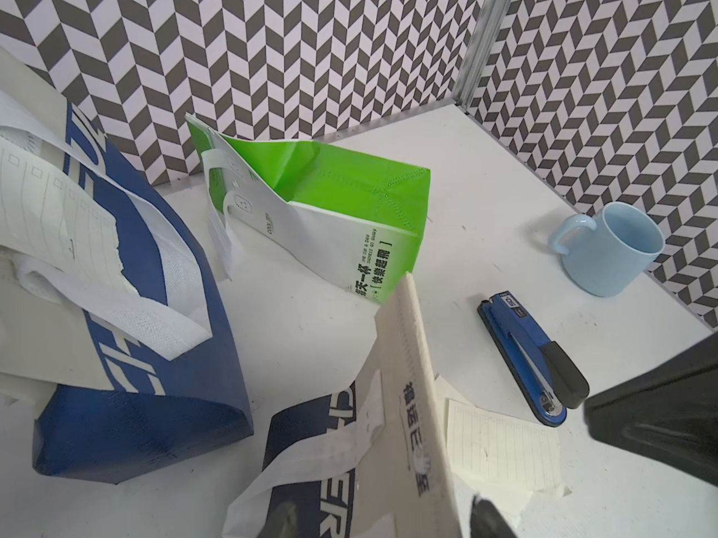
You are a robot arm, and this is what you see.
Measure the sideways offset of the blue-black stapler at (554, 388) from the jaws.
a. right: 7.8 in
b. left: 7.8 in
a. right: 7.8 in
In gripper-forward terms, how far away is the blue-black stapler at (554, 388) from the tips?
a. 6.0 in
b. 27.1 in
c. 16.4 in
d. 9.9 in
d. 9.9 in
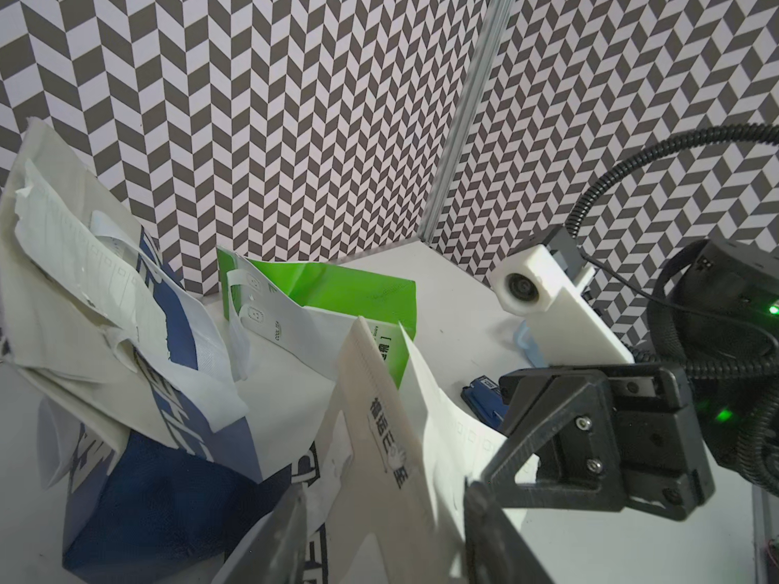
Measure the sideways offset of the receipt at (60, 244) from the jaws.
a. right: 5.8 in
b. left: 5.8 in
b. left: 5.8 in
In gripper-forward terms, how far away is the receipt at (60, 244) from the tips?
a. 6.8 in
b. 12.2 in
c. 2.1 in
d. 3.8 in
d. 3.8 in
